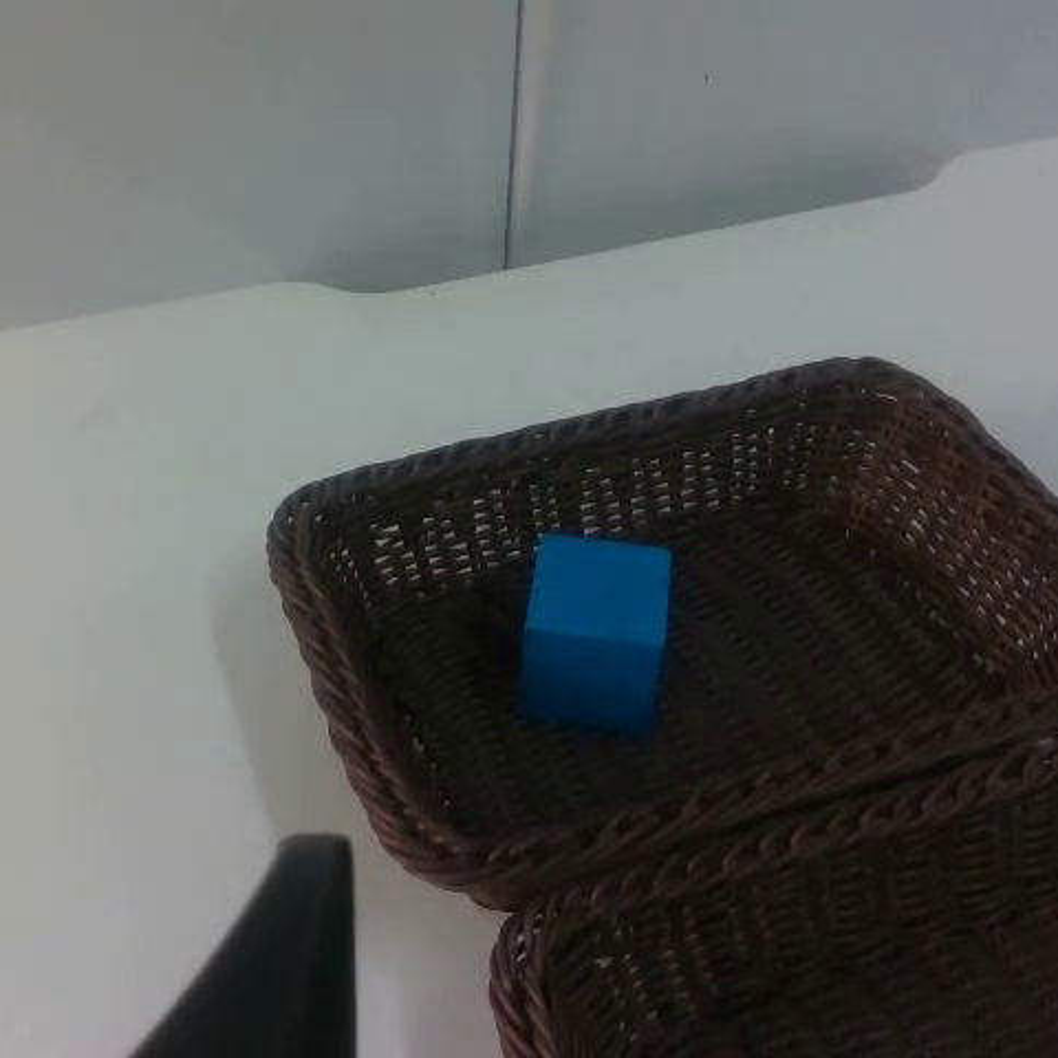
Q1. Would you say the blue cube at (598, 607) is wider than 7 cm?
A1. No

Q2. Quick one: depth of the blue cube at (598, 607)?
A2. 47.9 cm

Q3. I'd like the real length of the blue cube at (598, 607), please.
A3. 6.9 cm

